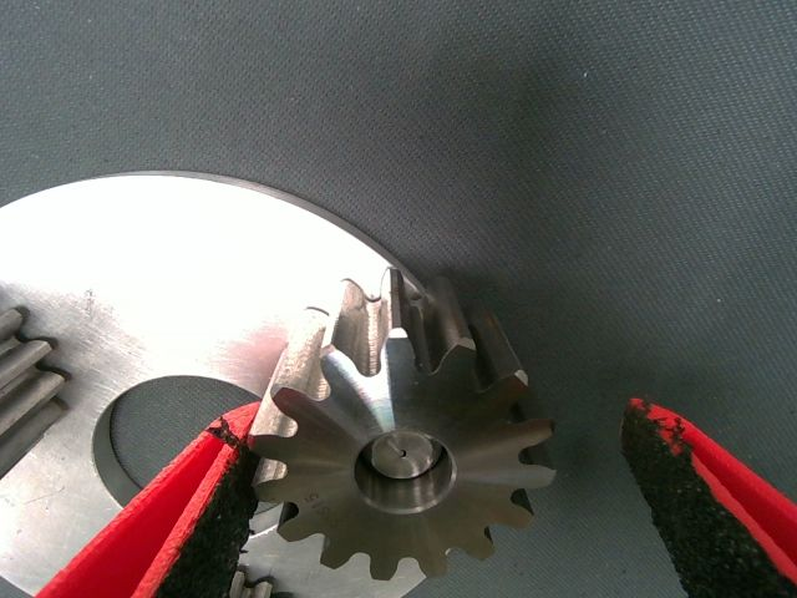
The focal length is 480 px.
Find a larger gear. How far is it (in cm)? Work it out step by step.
Location: (386, 439)
Endpoints: (265, 500), (519, 364)
Size in pixels = √((519 − 265)² + (500 − 364)²) = 288 px
True size ≈ 4.7 cm
Depth = focal length × true size ÷ size in pixels = 480 × 4.7 ÷ 288 = 7.8 cm
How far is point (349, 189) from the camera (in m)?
0.099
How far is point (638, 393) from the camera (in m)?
0.122
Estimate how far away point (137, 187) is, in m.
0.091
